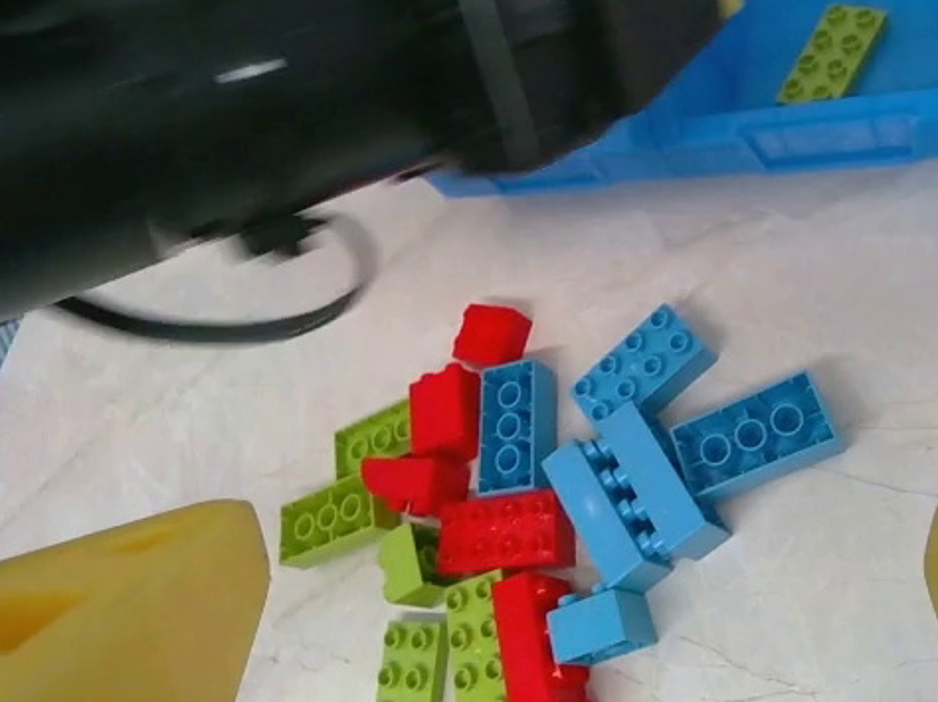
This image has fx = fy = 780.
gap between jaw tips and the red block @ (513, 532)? 28 cm
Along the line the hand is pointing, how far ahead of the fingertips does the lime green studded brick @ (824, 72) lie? 32 cm
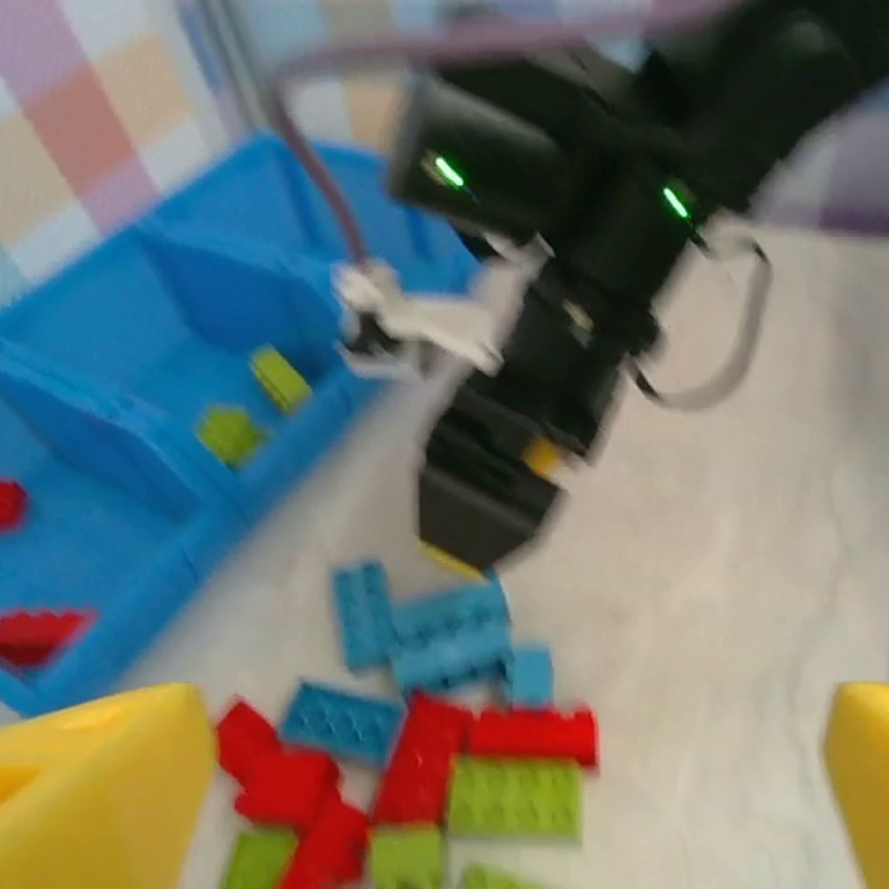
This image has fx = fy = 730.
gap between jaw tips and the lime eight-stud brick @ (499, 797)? 29 cm
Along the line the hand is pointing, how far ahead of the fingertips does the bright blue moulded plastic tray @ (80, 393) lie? 34 cm
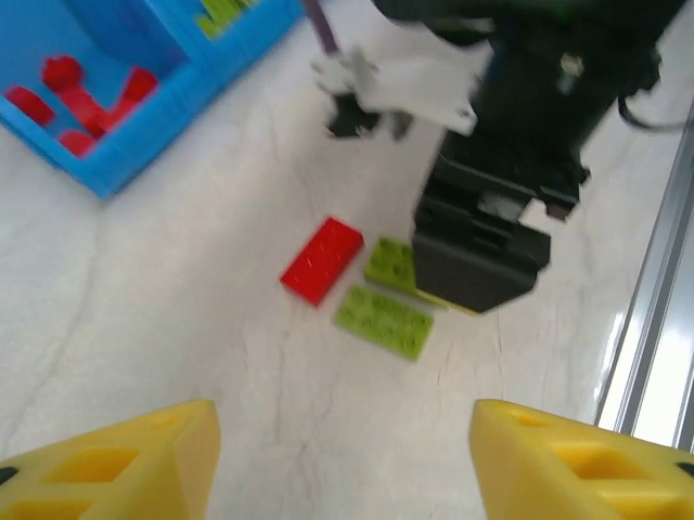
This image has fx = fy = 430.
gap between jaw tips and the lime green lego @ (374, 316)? 20 cm
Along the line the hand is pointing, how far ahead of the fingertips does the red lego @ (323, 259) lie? 21 cm
